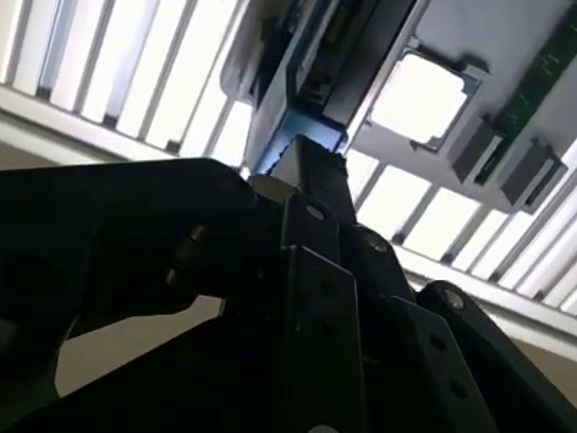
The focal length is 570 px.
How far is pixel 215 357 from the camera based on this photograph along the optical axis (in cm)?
7.7

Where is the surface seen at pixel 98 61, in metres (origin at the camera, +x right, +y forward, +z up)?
(-0.107, 0.318, 0.088)

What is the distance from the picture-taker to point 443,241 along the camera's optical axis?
384 millimetres

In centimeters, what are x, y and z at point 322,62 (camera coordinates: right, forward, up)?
(1.0, 16.4, 4.5)

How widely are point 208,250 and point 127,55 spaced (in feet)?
0.82

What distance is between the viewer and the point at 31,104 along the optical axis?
13.03 inches

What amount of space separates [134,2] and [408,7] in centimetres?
19.4

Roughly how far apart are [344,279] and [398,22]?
9.2 cm

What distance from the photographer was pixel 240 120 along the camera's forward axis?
1.103ft

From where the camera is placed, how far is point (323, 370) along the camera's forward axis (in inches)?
2.91

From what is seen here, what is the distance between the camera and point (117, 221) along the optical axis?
0.283ft

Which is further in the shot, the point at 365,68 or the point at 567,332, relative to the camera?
the point at 567,332

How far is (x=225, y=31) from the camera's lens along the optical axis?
0.31 meters

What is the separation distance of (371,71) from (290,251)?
88 mm

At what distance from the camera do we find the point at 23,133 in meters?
0.34

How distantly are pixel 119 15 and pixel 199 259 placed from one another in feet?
0.81

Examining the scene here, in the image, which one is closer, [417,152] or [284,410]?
[284,410]

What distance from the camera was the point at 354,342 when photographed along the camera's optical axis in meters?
0.08

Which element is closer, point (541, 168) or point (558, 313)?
point (541, 168)

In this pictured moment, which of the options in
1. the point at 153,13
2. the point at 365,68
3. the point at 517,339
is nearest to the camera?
the point at 365,68

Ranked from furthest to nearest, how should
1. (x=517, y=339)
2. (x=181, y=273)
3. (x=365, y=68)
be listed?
1. (x=517, y=339)
2. (x=365, y=68)
3. (x=181, y=273)

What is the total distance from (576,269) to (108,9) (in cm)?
34.6

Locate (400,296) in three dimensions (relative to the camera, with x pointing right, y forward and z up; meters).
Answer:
(0.021, 0.107, -0.015)
